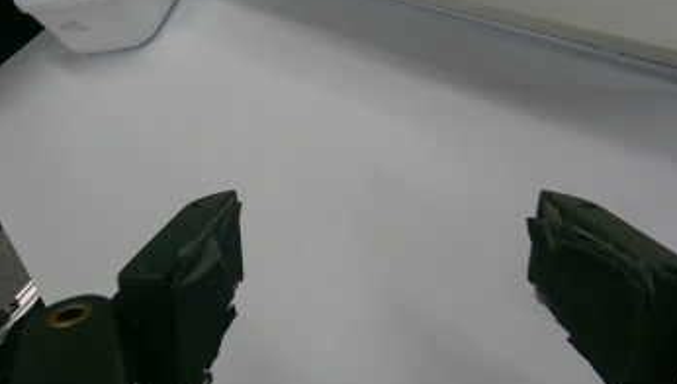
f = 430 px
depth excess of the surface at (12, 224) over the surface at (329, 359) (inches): 5
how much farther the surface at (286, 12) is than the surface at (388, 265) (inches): 5
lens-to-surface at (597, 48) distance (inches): 8
